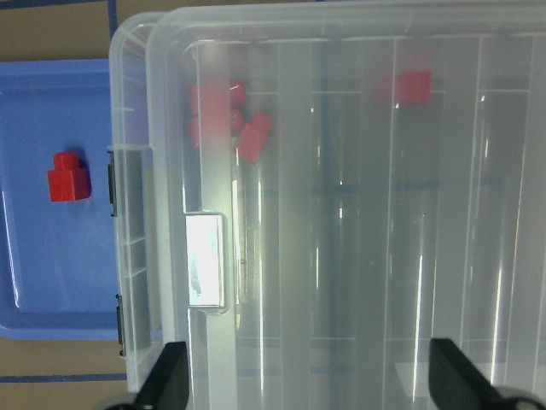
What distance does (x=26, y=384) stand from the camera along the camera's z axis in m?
0.534

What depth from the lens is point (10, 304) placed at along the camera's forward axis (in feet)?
1.672

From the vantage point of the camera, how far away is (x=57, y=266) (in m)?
0.506

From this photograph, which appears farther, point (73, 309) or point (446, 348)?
point (73, 309)

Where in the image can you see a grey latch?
(115, 179)

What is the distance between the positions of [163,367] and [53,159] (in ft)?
1.438

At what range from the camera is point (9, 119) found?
471mm

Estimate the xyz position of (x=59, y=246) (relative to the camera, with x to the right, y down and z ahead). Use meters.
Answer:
(-0.278, 0.052, 0.501)

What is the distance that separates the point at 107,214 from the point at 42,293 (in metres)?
0.142

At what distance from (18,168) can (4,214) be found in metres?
0.062

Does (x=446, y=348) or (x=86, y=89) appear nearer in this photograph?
(x=446, y=348)

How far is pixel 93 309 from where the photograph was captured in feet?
1.687

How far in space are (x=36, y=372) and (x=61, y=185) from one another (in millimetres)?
264

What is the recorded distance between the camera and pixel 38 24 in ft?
1.461

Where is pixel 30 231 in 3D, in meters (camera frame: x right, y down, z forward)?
(-0.313, 0.034, 0.498)

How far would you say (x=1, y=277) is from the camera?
1.629 feet

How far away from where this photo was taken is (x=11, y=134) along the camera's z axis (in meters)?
0.475
